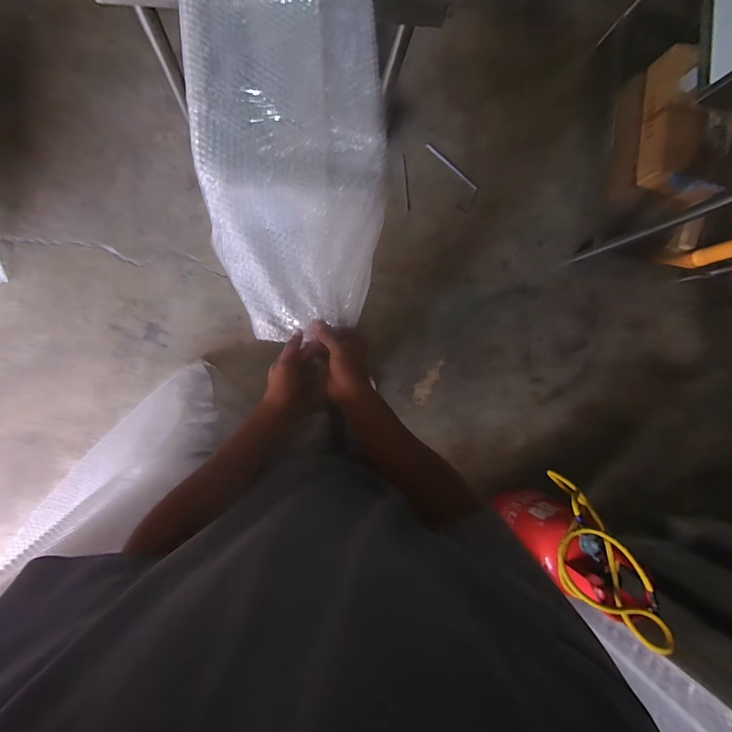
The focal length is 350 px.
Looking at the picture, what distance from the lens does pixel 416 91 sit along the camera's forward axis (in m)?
1.547

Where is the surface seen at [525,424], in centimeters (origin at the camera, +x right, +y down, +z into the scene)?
(74.7, 27.6, 162.4)

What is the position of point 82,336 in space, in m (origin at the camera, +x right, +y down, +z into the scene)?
(-1.082, -0.114, 1.324)

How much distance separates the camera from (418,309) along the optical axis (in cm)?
155.3

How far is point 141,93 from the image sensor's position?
1359mm

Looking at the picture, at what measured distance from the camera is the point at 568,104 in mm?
1561

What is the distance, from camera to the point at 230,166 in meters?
0.534

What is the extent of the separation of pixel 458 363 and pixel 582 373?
720 millimetres

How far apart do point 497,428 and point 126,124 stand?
1.988 metres

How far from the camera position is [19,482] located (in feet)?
4.224

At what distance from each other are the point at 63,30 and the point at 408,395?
199.3cm

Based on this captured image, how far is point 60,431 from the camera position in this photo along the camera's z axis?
1.332 meters

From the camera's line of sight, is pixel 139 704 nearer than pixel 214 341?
Yes

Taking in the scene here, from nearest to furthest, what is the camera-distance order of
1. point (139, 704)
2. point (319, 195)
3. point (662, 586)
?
point (139, 704), point (319, 195), point (662, 586)

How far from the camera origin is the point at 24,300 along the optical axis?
49.76 inches

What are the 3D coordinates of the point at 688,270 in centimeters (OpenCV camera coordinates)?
(166.5, -49.4, 179.0)

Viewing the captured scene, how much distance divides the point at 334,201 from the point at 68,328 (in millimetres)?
1332

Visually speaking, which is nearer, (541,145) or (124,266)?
(124,266)

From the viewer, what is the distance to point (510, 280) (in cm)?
166.4

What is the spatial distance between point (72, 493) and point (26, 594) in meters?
0.810

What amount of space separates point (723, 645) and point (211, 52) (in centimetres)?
187.5

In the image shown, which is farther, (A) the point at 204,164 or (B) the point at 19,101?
(B) the point at 19,101

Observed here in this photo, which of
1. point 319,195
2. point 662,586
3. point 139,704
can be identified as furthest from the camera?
point 662,586
